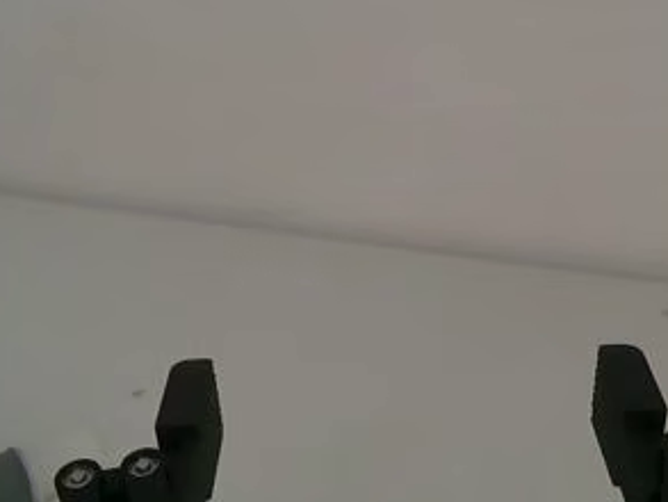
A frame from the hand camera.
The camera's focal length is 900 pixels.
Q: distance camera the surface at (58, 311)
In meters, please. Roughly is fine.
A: Roughly 0.44 m from the viewpoint.
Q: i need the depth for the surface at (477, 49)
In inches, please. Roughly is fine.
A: About 19 in.
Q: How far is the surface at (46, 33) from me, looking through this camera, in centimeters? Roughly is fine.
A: About 54 cm.
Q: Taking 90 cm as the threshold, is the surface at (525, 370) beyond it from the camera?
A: no
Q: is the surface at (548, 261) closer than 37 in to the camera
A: yes
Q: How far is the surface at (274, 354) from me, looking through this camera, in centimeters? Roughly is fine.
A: Around 41 cm.
